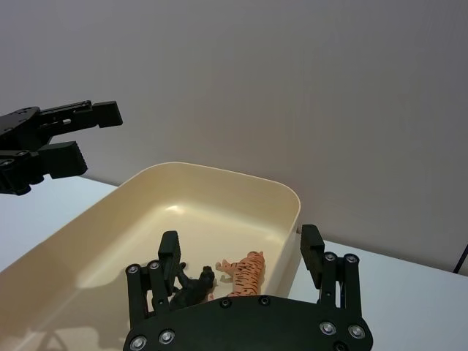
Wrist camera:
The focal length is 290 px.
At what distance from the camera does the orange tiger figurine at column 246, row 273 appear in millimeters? Close to 323 millimeters.
